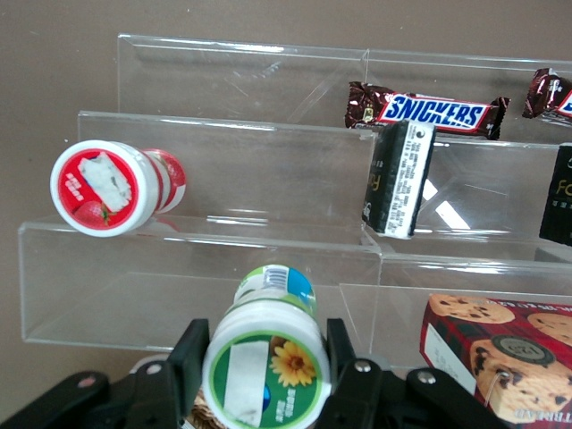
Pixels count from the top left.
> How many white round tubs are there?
Two tubs
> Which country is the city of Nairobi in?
Nairobi is in Kenya.
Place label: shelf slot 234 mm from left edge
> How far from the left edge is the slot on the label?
234 mm
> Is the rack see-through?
Yes, the rack is made of clear material.
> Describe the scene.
A clear tiered rack holds snacks, including chocolate bars, small black boxes, a red box with cookies pictured on it and a white tub with a red label. In front, black gripper fingers are on either side of a white tub with a green label. The surface behind the rack is plain and brownish grey.
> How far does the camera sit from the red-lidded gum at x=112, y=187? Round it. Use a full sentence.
The red-lidded gum at x=112, y=187 has a depth from the camera of 0.19 m.
